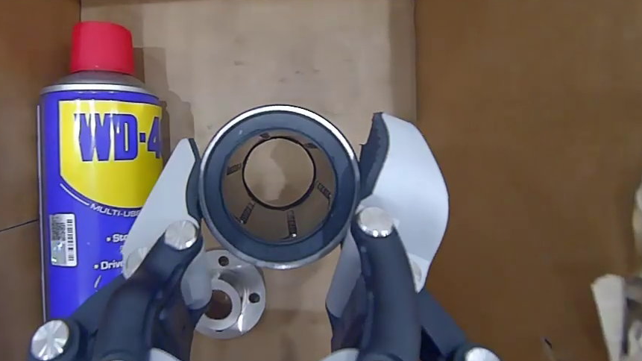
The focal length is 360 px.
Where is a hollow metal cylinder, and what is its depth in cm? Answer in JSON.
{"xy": [279, 224], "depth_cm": 11.8}
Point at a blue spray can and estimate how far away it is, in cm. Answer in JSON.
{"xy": [100, 123], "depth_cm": 16.6}
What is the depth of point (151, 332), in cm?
7.0
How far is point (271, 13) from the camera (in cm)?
22.5
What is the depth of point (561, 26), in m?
0.10
